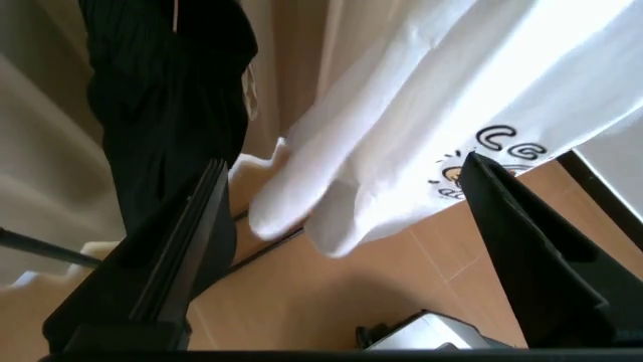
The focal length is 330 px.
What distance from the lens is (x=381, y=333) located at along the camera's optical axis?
1.004m

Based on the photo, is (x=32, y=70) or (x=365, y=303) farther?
(x=365, y=303)

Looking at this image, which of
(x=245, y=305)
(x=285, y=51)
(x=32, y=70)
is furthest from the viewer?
(x=245, y=305)

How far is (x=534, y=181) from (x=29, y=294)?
2.047 m

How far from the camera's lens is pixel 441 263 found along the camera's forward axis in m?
1.281

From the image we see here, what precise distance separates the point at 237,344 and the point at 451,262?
2.818 feet

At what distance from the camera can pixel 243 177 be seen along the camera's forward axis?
1.336 metres

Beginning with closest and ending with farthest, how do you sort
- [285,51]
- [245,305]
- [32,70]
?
[32,70] → [285,51] → [245,305]

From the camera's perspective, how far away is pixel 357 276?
1242mm

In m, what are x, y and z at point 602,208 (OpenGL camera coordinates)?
(1.242, -0.131, -1.426)

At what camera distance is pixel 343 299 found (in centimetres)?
120.6

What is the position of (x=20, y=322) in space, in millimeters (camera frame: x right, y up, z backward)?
(-1018, -487, -1093)

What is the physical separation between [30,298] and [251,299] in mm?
766

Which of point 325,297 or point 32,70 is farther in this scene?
point 325,297

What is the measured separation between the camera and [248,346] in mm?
1108

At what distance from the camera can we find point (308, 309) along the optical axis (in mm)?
1184

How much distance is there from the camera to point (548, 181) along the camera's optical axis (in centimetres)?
145.3

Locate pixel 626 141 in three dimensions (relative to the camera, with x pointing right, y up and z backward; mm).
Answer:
(1181, 145, -1253)

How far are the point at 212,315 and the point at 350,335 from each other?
495mm

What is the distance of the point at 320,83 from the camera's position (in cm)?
101.6

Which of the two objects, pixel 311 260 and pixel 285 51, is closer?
pixel 285 51

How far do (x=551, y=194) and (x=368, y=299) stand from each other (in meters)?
0.948

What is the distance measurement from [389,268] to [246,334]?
1.887 feet
